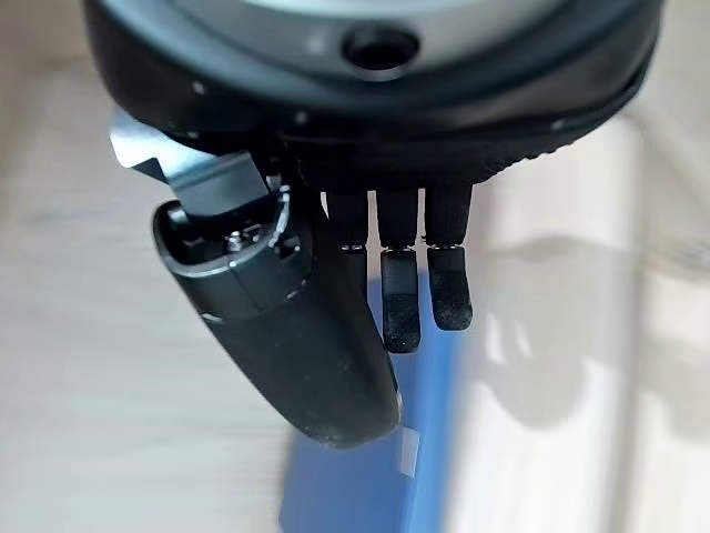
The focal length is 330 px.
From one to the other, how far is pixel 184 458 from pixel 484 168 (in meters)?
0.45

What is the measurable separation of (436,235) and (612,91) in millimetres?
87

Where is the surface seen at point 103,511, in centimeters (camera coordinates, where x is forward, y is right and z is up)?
(34.9, -26.0, -24.4)

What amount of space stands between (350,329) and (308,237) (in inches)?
0.88

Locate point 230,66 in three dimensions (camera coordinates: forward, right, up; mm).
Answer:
(43, -16, 27)

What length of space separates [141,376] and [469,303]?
363mm

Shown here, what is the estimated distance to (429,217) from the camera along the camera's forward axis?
0.13 meters

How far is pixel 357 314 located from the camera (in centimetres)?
7.3

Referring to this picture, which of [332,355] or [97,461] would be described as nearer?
[332,355]

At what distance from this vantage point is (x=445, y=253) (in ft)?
0.46

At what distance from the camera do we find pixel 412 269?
14.7 centimetres

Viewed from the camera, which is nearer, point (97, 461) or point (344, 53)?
point (344, 53)

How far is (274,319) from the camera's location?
0.202 ft

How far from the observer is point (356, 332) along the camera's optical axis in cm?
7.3

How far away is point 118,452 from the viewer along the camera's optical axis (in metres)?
0.36

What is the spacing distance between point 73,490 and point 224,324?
425 millimetres

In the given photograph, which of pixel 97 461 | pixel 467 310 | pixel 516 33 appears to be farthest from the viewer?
pixel 97 461

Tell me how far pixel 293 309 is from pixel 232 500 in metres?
0.46

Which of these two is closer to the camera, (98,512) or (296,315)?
(296,315)

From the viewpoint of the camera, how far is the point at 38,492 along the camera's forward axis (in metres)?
0.32

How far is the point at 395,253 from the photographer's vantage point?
0.15 meters

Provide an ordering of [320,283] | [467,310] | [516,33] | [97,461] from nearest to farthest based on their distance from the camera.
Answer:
[516,33] < [320,283] < [467,310] < [97,461]

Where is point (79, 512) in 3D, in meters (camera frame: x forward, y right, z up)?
(0.336, -0.277, -0.238)
